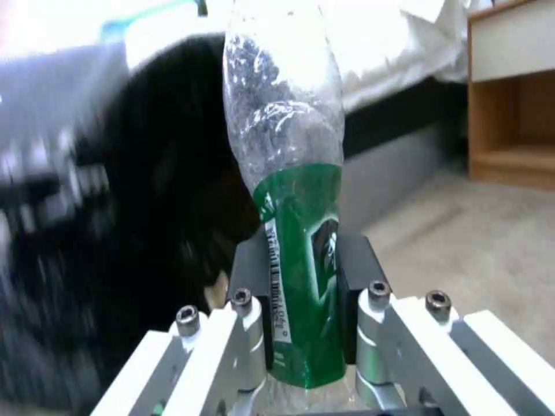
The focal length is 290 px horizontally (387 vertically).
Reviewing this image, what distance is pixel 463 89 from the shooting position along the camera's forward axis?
112.9cm

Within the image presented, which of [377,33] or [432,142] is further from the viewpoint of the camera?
[432,142]

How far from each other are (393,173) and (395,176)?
0.064 feet

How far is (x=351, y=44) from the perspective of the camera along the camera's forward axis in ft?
2.58

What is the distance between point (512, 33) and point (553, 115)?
1.275 feet

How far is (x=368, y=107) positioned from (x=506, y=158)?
20.18 inches

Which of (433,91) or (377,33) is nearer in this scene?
(377,33)

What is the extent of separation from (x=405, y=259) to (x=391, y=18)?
20.91 inches

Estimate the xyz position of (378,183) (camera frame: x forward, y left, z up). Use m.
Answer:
(0.964, -0.343, 0.053)

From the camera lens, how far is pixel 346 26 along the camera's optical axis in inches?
31.08

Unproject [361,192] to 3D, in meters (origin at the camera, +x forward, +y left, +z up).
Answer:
(0.923, -0.272, 0.030)

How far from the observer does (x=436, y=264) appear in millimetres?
698

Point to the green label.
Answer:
(298, 242)

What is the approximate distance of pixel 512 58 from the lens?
0.86 metres

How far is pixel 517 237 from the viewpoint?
0.71 m

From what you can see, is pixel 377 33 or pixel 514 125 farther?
pixel 514 125

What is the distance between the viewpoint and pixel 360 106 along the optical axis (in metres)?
0.84

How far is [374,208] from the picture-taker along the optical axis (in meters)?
0.97
